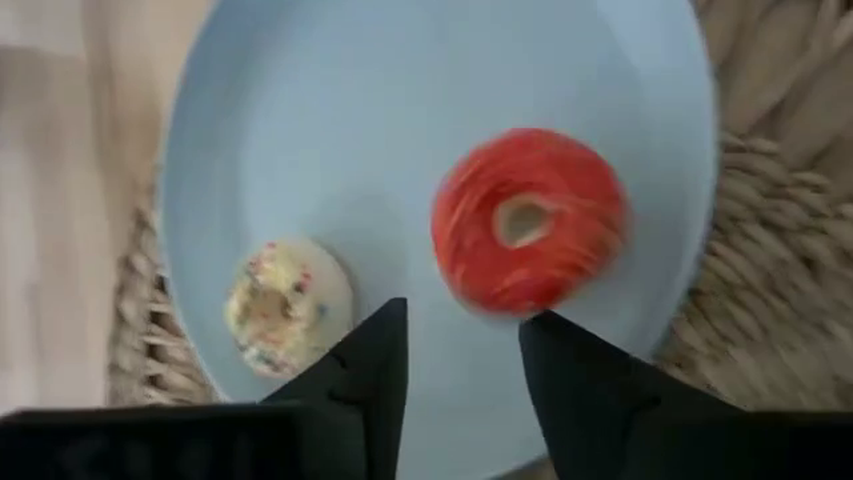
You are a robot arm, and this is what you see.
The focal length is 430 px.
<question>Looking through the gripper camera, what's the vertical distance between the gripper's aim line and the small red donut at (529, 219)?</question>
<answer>2.3 centimeters up</answer>
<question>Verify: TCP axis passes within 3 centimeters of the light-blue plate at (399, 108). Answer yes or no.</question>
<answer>No</answer>
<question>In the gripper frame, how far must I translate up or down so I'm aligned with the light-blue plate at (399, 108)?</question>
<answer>4.8 centimeters up</answer>
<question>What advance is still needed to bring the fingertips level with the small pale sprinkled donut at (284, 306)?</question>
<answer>3.3 centimeters</answer>
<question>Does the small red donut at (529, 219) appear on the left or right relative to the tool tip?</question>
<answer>Right</answer>
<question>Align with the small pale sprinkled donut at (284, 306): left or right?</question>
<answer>Left</answer>
